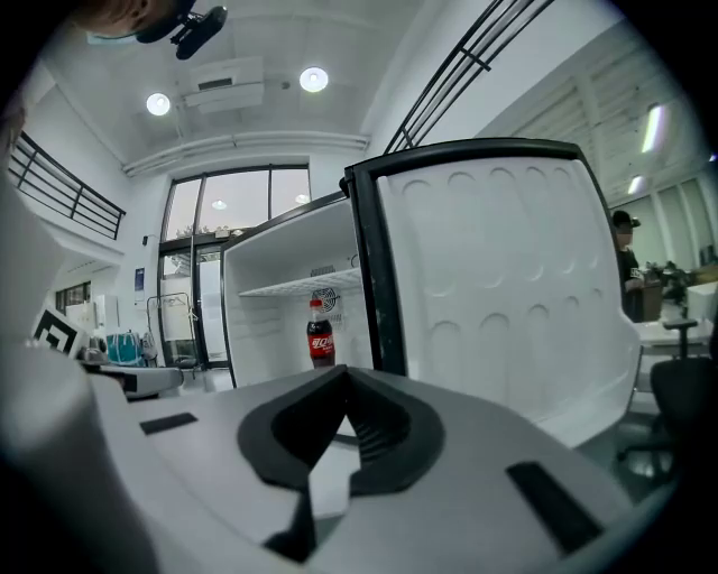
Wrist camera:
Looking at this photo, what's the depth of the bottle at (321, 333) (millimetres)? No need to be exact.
372 millimeters
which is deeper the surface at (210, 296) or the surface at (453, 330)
The surface at (210, 296)
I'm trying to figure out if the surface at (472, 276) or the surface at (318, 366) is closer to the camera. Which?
The surface at (472, 276)
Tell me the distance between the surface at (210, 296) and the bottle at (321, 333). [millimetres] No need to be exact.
3584 millimeters
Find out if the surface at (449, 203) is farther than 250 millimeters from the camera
No
